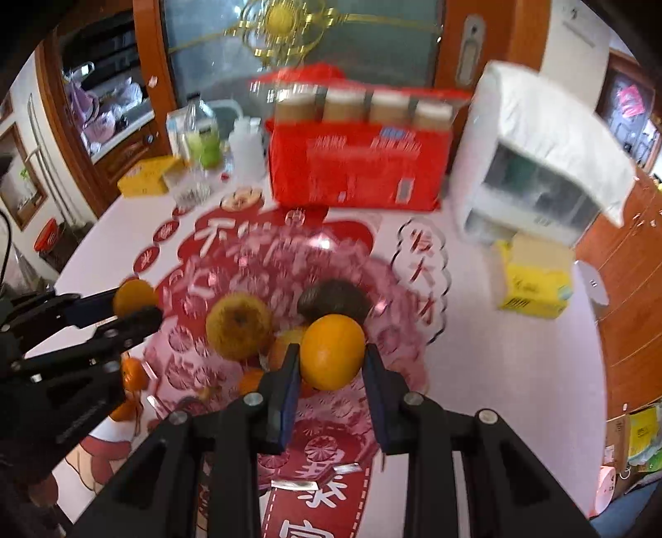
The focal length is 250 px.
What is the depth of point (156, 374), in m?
0.190
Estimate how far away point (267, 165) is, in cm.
47.1
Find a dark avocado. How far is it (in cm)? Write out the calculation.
Position in the image: (334, 296)
Edge pixels: (298, 300), (370, 302)
Size in pixels = sqrt((370 - 298)^2 + (302 - 300)^2) = 72 px
Actual size: about 7.4 cm
Depth = focal length * actual size / size in pixels = 250 * 7.4 / 72 = 25.7 cm
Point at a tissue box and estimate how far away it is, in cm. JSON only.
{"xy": [532, 279], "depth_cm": 27.1}
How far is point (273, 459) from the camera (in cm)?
17.0
